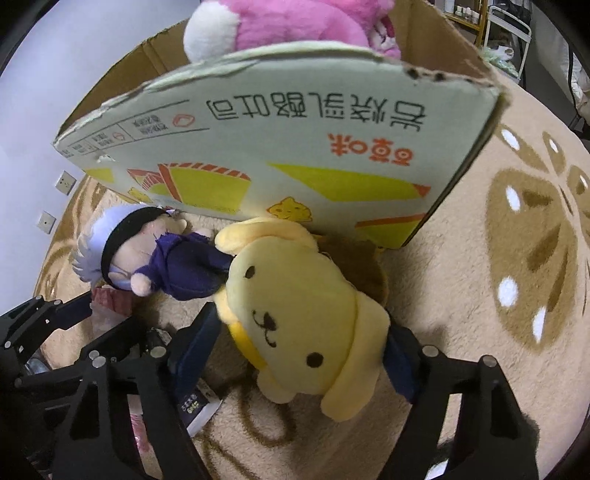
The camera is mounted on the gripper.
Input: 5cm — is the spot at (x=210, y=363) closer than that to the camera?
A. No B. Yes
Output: A
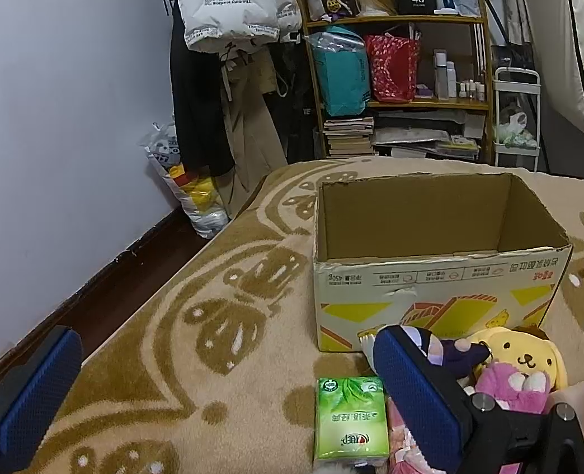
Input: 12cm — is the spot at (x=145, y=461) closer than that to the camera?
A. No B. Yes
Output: A
